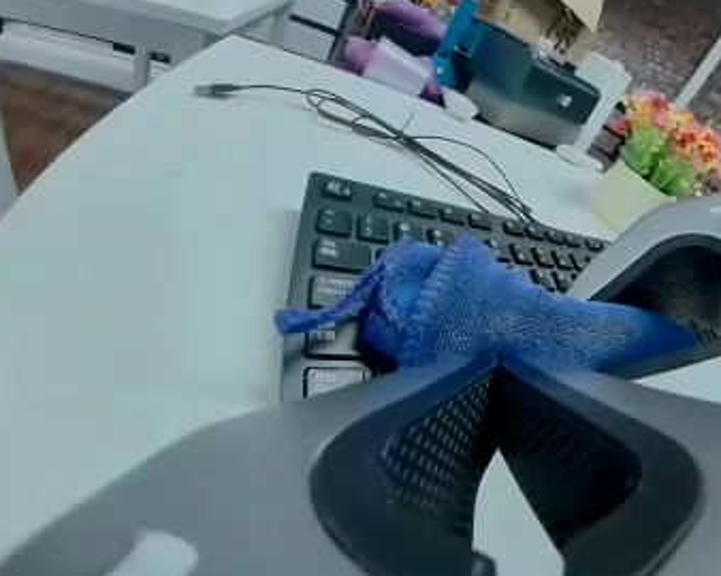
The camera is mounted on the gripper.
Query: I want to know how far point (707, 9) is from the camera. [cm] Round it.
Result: It's 81 cm away.
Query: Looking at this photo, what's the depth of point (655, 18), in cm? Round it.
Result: Estimated at 126 cm.
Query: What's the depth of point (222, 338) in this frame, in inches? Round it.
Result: 5 in from the camera.
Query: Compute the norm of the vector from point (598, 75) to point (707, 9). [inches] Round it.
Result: About 96 in, straight-line.
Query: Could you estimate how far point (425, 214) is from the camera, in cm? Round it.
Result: The depth is 18 cm.
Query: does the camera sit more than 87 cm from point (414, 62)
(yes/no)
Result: no
